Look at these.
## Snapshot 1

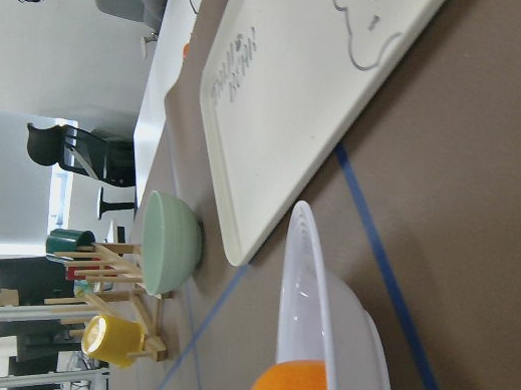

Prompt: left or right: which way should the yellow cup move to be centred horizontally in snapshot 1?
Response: right

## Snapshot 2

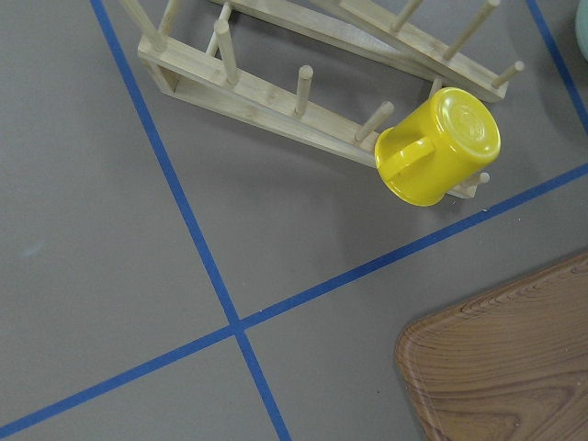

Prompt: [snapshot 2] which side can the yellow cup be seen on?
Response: right

